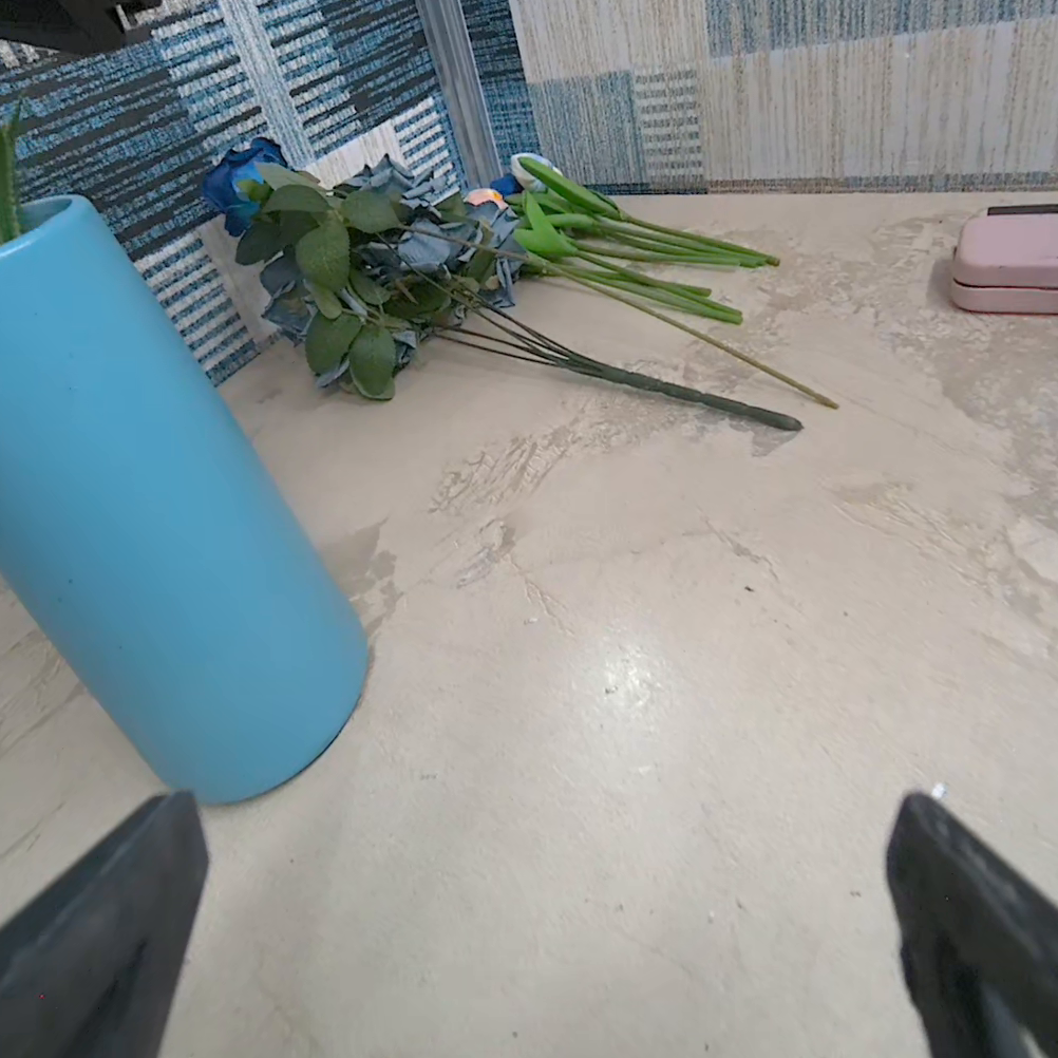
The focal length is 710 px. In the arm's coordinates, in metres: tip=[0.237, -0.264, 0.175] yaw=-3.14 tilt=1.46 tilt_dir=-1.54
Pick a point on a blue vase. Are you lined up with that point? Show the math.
Blue vase: at (23, 355)
Spot straight below the gripper: below the image
Offset right in the image ≈ -0.138 m
Offset up in the image ≈ 0.129 m
Image right, in the arm's axes = (cos(yaw), sin(yaw)) = (cos(-3.14), sin(-3.14)) = (-1.000, -0.002)
Image up, in the arm's axes = (-sin(yaw), cos(yaw)) = (0.002, -1.000)
Move = offset right * image right + offset up * image up = -0.138 * (-1.000, -0.002) + 0.129 * (0.002, -1.000) = (0.138, -0.129) m
Target = tip + move = (0.237, -0.264) + (0.138, -0.129) = (0.375, -0.393) m
Distance to move = sqrt(0.138^2 + (-0.129)^2) = 0.189 m
Lined up (within 0.02 m)? 0.189 >= 0.02, so no
